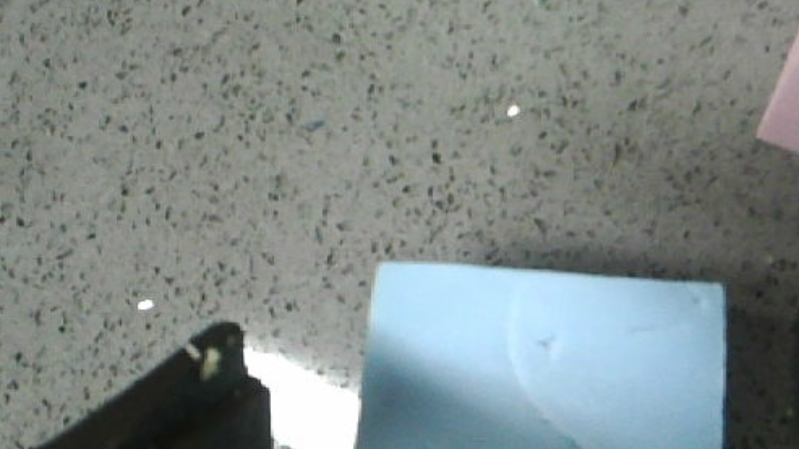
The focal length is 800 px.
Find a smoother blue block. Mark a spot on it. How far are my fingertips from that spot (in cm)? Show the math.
Where the fingertips would meet: at (527, 375), depth: about 11.7 cm
Smoother blue block: at (542, 406), depth: about 13.1 cm
Forward = object depth - fingertip depth = 13.1 - 11.7 = 1.4 cm
Right of the fingertips: about 0.3 cm
Down from the fingertips: about 0.9 cm
Total distance = sqrt(forward^2 + right^2 + down^2) = sqrt(1.4^2 + 0.3^2 + 0.9^2) = 1.7 cm
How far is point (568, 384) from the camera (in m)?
0.131
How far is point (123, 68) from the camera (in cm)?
22.4
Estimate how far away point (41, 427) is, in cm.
20.3
